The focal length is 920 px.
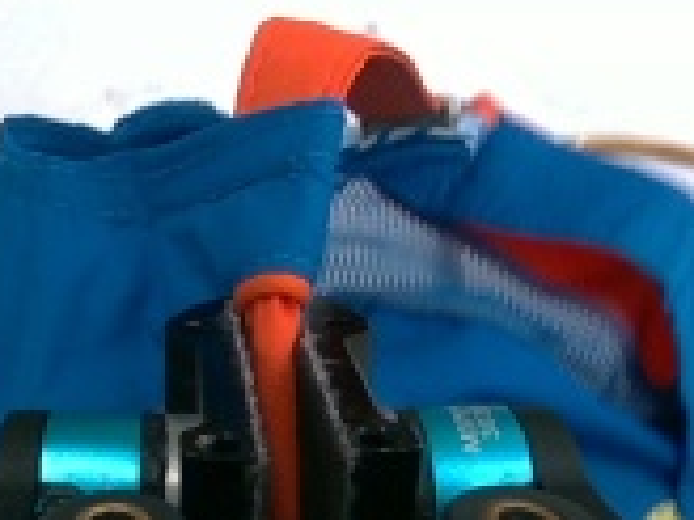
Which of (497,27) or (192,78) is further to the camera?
(497,27)

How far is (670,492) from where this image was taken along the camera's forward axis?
0.224 metres

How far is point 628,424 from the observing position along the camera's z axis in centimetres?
22.5

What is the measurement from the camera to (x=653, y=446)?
22.5cm

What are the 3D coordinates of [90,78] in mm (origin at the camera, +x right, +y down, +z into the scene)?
(-91, -65, 322)

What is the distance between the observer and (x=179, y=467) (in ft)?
0.261

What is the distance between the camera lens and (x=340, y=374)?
0.311ft

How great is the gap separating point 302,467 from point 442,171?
5.28 inches

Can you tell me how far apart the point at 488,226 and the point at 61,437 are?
0.506ft

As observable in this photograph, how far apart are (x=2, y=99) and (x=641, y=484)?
226 mm

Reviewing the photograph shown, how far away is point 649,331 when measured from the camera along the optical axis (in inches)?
8.84

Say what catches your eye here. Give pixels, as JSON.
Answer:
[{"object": "blue bag", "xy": [158, 260]}]

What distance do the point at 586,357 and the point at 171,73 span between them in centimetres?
18.4

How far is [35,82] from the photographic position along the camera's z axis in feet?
1.027

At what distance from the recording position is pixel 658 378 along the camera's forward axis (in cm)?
22.5

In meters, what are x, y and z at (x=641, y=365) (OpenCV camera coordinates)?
(0.066, 0.025, 0.226)
